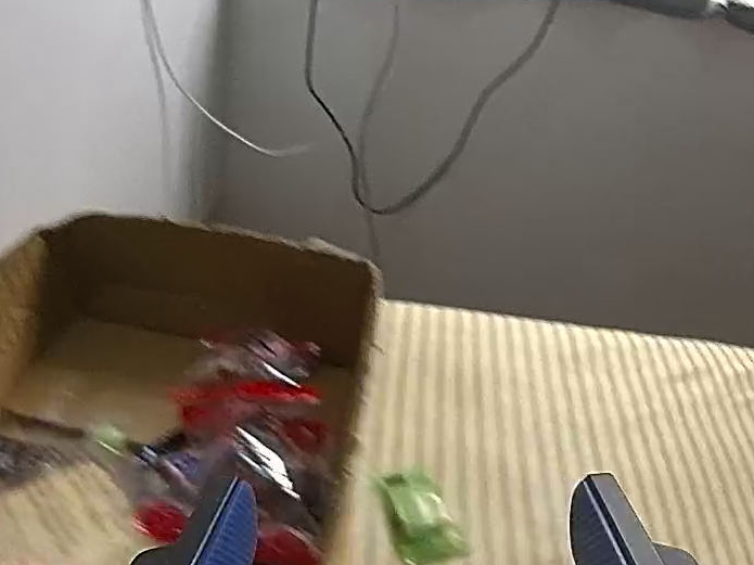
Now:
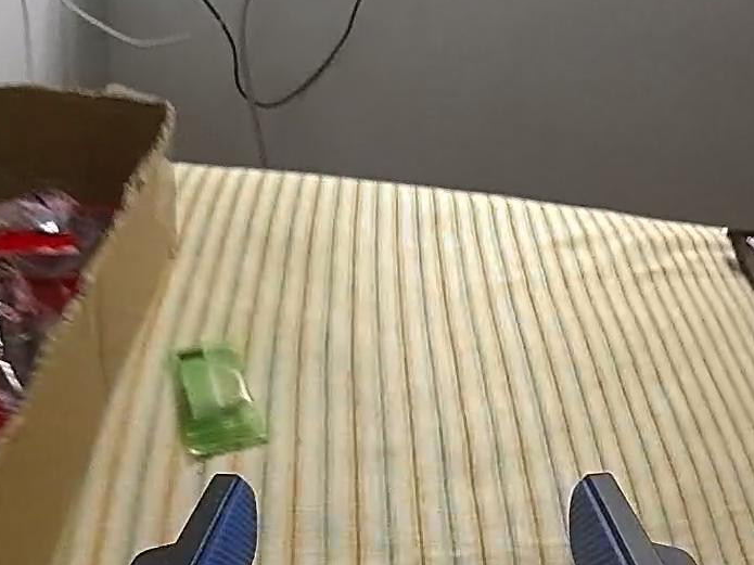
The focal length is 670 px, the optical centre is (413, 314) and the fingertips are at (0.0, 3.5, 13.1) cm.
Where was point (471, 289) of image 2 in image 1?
[610, 420]
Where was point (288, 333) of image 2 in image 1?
[471, 462]
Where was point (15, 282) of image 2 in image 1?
[280, 431]
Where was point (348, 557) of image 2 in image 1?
out of view
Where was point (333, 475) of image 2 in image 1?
out of view
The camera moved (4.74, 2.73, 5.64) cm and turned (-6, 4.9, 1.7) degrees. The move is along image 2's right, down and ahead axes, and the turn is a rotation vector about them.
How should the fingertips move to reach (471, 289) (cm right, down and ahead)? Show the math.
Same point in image 1: (610, 420)
Lens distortion: too large to triangulate
Depth ≈ 27.7 cm
Right of the camera = (x − centre x) × depth ÷ focal length = (471 − 413) × 27.7 ÷ 670 = 2.4 cm
Down from the camera = (y − centre y) × depth ÷ focal length = (289 − 314) × 27.7 ÷ 670 = -1.0 cm
Offset = (right, down, depth) − fingertips = (2.4, -1.0, 27.7) − (0.0, 3.5, 13.1) = (2.4, -4.5, 14.6) cm
Is that point where the fingertips would close? no
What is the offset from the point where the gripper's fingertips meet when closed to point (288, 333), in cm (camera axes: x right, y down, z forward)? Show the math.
Same point in image 1: (471, 462)
Lens distortion: small
With the camera's turn undone = (471, 462) rotated by (6, -4.9, -1.7) degrees = (416, 388)
Disparity in x = 416 − 288 = 128 px
Pixels from centre = 416 − 413 = 3 px
Depth = (focal length × move right − pixels from centre × move ahead) ÷ disparity = (670 × 4.74 − 3 × 5.64) ÷ 128 = (3175.8 − 16.92) ÷ 128 = 3158.88 ÷ 128 = 24.7 cm
Right of the camera = (x − centre x) × depth ÷ focal length = (288 − 413) × 24.7 ÷ 670 = -4.6 cm
Down from the camera = (y − centre y) × depth ÷ focal length = (333 − 314) × 24.7 ÷ 670 = 0.7 cm
Offset = (right, down, depth) − fingertips = (-4.6, 0.7, 24.7) − (0.0, 3.5, 13.1) = (-4.6, -2.8, 11.6) cm
Is that point where the fingertips would close? no
